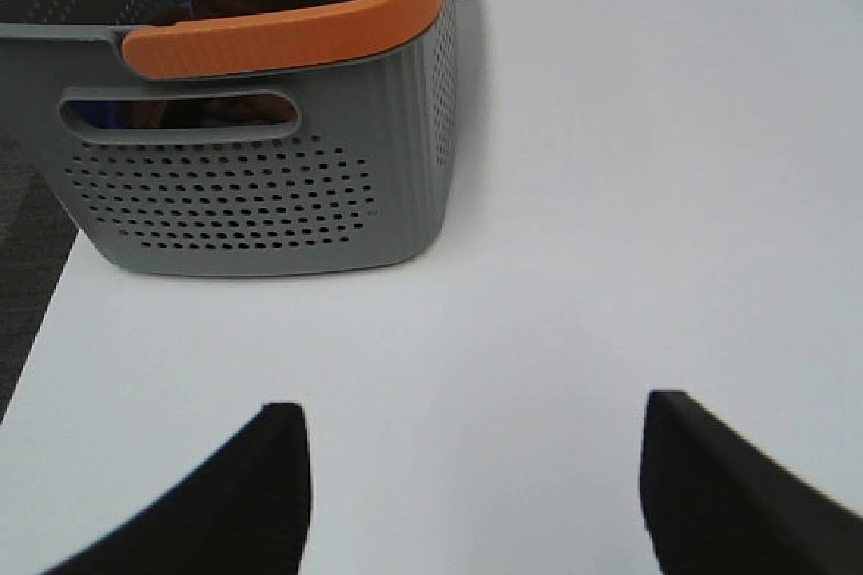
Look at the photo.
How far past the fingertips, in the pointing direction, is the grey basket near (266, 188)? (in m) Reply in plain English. To be level with the grey basket near (266, 188), the gripper must still advance 0.295 m.
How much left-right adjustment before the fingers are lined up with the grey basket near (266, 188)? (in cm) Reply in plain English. The arm's lateral step to align the jaws with the grey basket near (266, 188) is 10.8 cm to the left.
